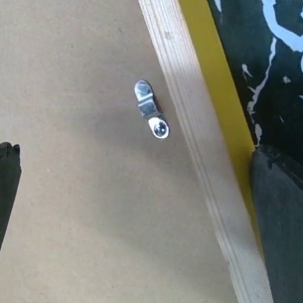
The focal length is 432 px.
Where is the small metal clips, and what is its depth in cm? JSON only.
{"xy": [152, 108], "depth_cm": 16.5}
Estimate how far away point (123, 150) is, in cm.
18.0
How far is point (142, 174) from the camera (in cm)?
17.8
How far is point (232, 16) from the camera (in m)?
0.147
